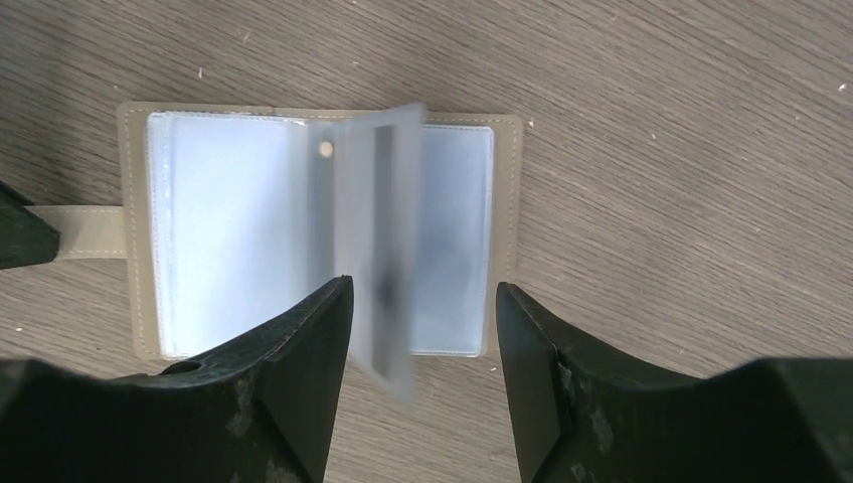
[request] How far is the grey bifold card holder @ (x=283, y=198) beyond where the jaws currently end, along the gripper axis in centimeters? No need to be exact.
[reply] 4
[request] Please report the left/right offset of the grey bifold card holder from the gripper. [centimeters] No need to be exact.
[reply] 5 to the left
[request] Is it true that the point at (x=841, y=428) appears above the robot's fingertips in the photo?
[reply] no
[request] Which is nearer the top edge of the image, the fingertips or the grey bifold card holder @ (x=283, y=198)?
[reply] the grey bifold card holder @ (x=283, y=198)
